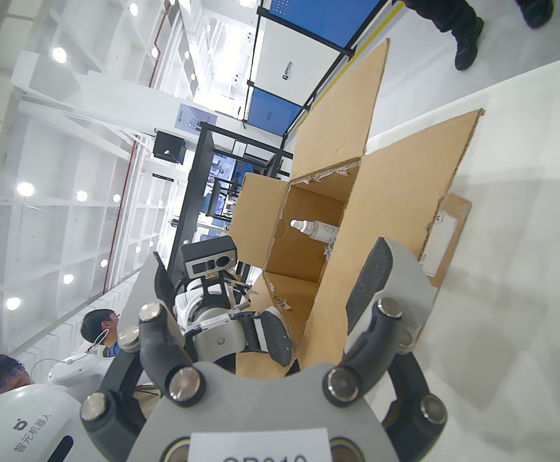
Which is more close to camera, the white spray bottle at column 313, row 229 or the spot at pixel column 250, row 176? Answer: the white spray bottle at column 313, row 229
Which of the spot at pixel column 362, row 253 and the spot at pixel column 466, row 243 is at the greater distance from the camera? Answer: the spot at pixel column 466, row 243
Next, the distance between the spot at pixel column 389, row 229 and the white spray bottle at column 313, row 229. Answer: around 10.7 in
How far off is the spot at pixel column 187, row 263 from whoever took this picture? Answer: around 9.3 in
